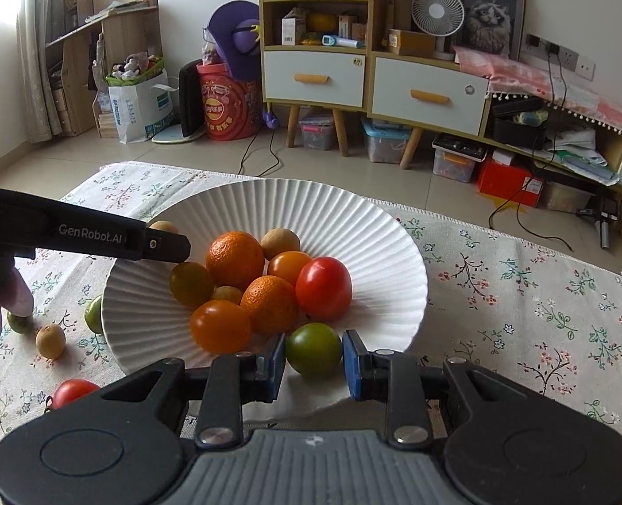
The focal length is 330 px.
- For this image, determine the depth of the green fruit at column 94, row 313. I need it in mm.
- Looks like 197 mm.
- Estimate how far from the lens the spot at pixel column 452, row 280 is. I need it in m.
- The camera is 0.251 m from the spot at pixel column 452, row 280.
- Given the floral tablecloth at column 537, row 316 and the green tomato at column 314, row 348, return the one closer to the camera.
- The green tomato, by the look of it.
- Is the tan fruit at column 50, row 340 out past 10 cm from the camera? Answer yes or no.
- yes
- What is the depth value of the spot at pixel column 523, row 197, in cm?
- Its depth is about 94.5 cm.
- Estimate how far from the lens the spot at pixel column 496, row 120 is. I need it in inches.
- The camera is 33.0 in from the spot at pixel column 496, row 120.
